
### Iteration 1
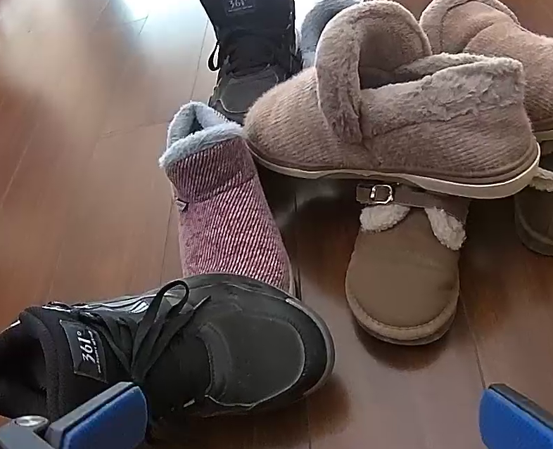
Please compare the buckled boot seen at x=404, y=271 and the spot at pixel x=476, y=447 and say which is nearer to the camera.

spot at pixel x=476, y=447

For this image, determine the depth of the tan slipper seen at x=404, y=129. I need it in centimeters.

36.7

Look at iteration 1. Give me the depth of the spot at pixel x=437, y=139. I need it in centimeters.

35.7


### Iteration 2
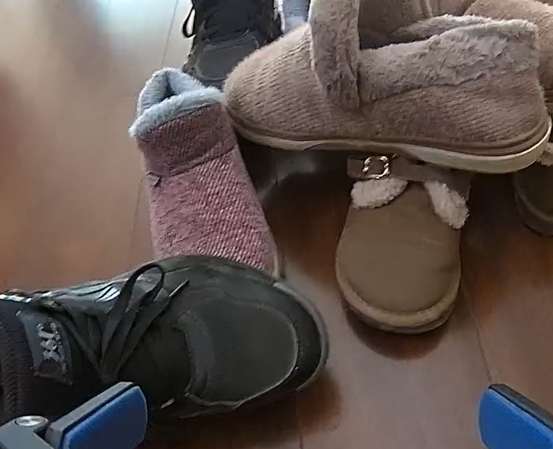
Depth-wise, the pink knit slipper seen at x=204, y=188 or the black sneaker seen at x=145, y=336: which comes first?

black sneaker

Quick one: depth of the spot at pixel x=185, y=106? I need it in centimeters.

38.2

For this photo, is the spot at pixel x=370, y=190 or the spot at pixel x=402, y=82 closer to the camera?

spot at pixel x=402, y=82


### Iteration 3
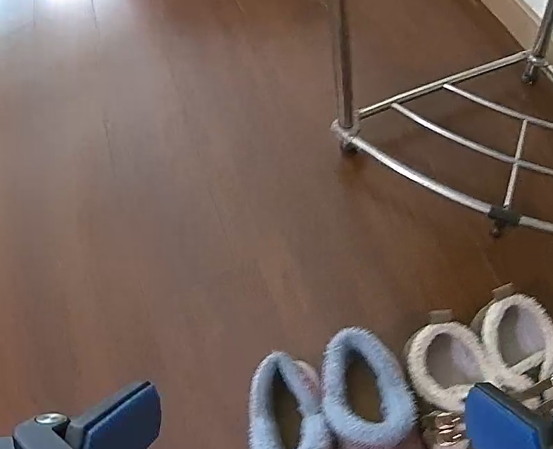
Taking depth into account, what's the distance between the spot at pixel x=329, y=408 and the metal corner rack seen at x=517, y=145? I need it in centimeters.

51.3

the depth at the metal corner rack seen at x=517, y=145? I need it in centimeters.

75.6

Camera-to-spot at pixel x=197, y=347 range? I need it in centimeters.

69.2

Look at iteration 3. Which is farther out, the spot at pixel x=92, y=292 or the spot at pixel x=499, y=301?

spot at pixel x=92, y=292

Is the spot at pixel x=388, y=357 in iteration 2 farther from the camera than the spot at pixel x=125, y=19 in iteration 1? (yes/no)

no

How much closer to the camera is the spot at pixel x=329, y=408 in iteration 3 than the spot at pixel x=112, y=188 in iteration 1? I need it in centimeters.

14.7

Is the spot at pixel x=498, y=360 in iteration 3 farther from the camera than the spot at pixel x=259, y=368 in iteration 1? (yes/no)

yes

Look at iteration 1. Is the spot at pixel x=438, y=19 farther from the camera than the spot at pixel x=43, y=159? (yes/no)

no

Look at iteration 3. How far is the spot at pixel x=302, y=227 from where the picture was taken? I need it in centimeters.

74.8

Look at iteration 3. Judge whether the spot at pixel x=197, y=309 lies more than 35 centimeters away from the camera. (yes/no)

yes

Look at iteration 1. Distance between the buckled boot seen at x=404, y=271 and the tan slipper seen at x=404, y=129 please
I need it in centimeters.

11.7

